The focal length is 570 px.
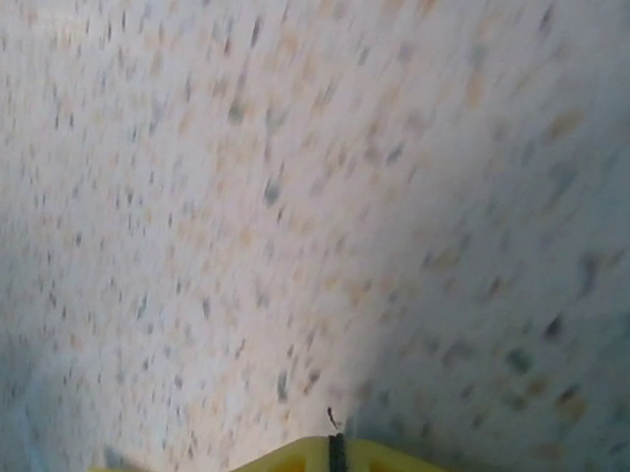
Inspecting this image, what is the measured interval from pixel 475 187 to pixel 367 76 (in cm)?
2.4

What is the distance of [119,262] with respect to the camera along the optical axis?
0.142 meters

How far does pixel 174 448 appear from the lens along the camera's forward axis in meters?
0.135

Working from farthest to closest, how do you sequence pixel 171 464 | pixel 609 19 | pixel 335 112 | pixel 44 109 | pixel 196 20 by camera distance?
pixel 44 109
pixel 171 464
pixel 196 20
pixel 335 112
pixel 609 19

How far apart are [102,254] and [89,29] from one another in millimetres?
55

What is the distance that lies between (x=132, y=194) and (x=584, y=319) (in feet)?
0.337

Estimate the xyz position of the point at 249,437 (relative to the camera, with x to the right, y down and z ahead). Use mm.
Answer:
(-13, 41, 115)

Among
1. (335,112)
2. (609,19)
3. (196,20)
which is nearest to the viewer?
(609,19)

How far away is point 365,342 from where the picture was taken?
9.1cm

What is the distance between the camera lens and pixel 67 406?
17.4 cm

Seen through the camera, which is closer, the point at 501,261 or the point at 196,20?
the point at 501,261

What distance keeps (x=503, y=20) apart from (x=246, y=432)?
88mm

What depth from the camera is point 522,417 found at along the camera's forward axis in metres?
0.074

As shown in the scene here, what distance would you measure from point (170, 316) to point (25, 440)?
11.7cm

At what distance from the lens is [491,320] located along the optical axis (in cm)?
7.6

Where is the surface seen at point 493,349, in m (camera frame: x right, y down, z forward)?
(0.024, 0.016, 0.076)

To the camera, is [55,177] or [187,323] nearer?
[187,323]

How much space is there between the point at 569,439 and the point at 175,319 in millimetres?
86

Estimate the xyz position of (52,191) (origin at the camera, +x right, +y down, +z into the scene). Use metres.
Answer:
(-0.074, -0.012, 0.163)

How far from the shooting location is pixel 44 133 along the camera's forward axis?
6.38 inches

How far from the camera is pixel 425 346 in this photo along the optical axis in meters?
0.084

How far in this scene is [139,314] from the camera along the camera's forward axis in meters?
0.138

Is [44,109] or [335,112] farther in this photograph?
[44,109]
